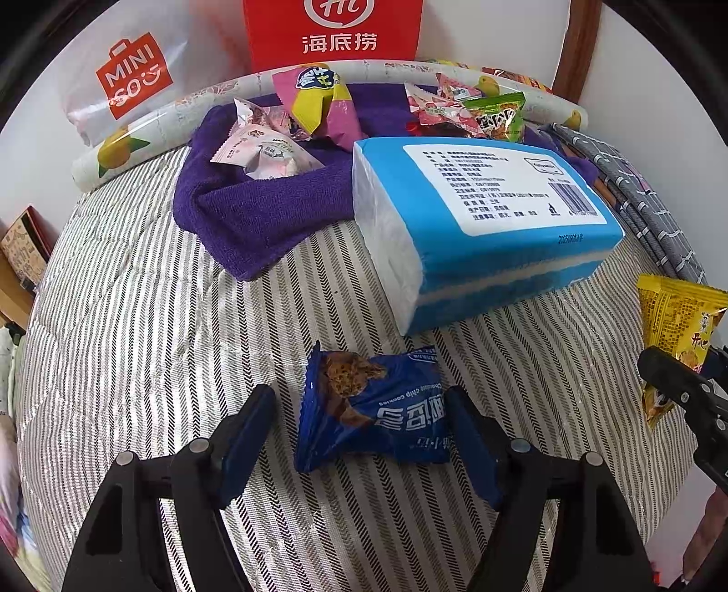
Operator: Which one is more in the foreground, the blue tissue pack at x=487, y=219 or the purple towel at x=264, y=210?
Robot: blue tissue pack
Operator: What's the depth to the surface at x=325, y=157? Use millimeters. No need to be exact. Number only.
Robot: 201
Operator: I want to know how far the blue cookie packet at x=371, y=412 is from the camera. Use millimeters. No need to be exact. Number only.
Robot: 99
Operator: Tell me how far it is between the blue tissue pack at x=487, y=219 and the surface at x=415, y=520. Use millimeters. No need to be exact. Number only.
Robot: 126
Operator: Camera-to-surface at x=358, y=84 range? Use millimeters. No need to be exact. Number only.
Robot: 240
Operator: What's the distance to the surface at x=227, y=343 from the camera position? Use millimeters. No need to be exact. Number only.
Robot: 130
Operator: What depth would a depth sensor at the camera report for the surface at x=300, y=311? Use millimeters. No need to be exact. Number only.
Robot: 140
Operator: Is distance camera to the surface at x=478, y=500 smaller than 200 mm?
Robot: Yes
